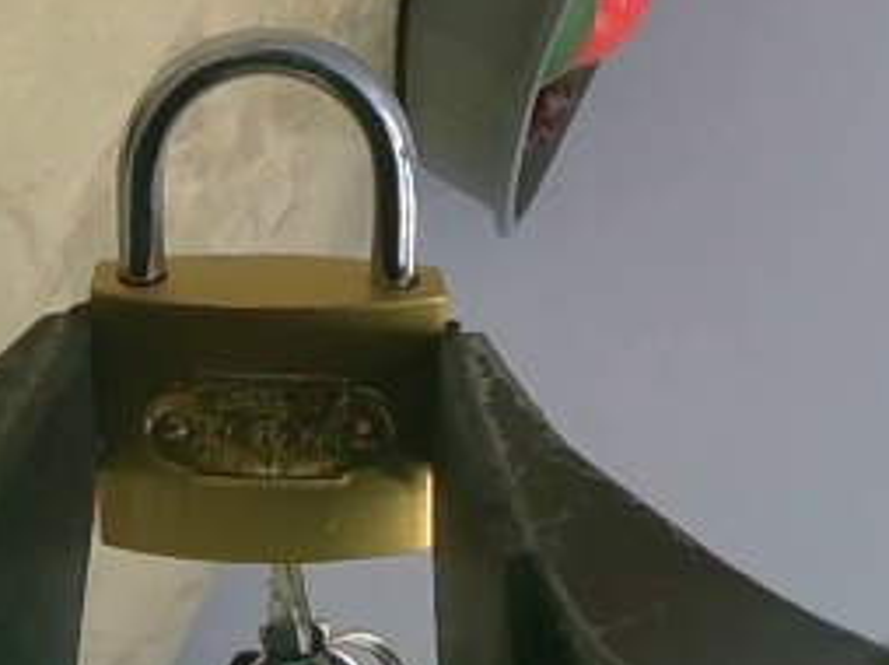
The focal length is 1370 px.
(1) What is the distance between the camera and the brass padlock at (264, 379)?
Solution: About 14.1 cm.
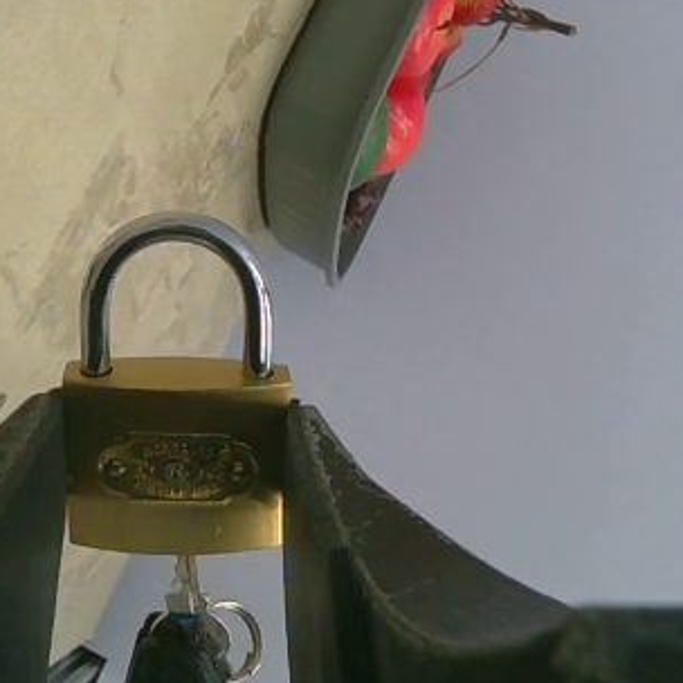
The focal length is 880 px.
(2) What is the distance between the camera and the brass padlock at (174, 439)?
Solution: About 14.1 cm.
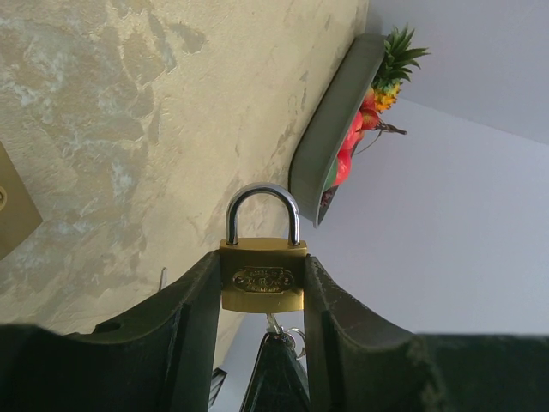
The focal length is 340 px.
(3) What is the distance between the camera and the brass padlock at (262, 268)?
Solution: About 14.1 cm.
